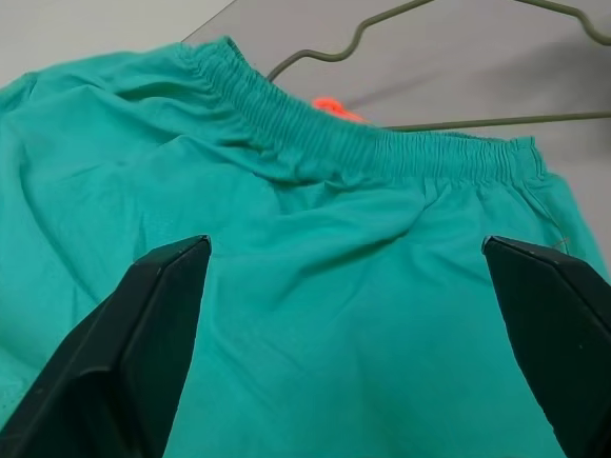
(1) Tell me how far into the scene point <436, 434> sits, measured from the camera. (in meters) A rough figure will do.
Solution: Point <436, 434> sits about 0.16 meters away.
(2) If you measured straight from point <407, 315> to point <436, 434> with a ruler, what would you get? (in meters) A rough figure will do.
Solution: 0.05 meters or so.
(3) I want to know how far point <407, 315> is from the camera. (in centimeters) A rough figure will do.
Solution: Around 19 centimeters.
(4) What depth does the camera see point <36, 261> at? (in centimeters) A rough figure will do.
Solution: Around 20 centimeters.
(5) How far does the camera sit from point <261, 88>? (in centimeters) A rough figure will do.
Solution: Maybe 26 centimeters.
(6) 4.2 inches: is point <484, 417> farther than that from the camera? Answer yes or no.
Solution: Yes
